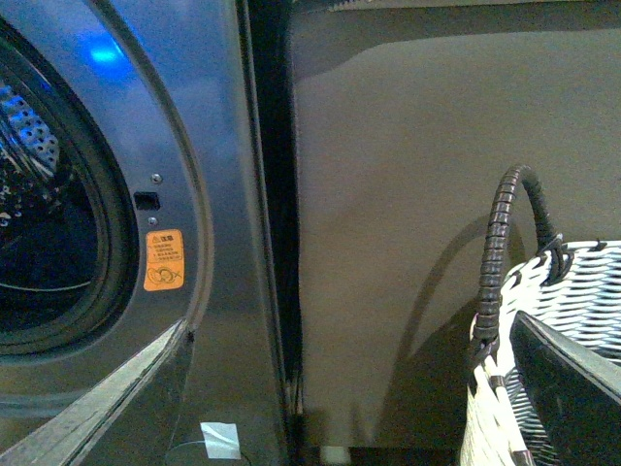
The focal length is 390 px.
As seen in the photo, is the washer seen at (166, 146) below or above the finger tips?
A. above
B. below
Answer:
A. above
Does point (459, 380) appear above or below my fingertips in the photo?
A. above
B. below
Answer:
B. below
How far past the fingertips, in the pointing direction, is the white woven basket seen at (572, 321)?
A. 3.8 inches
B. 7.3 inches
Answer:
B. 7.3 inches
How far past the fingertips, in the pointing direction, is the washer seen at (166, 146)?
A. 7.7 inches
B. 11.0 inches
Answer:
A. 7.7 inches
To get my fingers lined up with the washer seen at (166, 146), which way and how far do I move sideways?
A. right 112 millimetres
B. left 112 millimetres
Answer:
B. left 112 millimetres
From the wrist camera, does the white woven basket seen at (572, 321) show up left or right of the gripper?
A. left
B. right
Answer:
B. right
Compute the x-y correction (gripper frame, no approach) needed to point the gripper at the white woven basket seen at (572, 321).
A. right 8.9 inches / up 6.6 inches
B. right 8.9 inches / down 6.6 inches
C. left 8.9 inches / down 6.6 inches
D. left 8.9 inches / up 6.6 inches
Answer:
B. right 8.9 inches / down 6.6 inches
